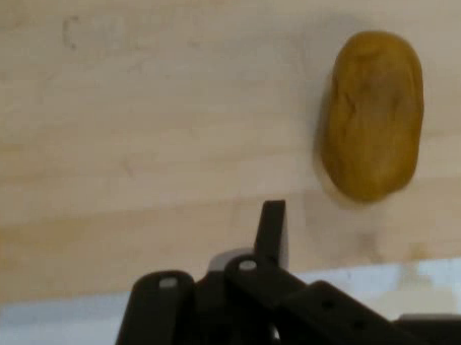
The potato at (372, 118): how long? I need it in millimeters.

92 mm

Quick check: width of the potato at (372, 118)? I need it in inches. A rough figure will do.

2 in

